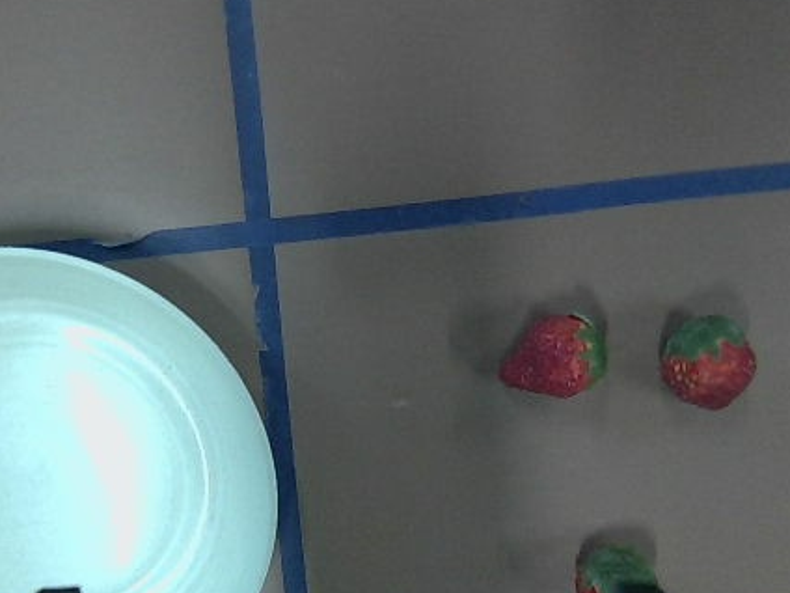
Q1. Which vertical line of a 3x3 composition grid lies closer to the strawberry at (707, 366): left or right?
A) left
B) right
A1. B

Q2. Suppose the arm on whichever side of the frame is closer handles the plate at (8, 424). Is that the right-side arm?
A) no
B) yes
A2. A

